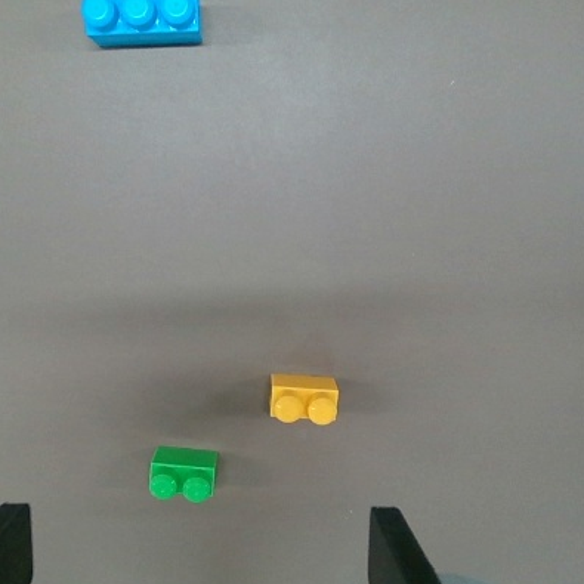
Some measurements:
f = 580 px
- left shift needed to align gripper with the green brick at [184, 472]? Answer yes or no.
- yes
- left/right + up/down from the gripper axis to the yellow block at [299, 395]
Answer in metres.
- You'd move 0.065 m right and 0.056 m down.
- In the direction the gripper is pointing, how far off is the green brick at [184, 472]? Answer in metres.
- The green brick at [184, 472]: 0.375 m.
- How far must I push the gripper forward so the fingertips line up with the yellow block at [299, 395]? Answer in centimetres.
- Around 36.1 cm to go.
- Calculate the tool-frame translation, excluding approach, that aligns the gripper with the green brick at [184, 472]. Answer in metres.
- It's 0.044 m left and 0.135 m down.
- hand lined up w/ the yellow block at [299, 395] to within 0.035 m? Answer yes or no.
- no
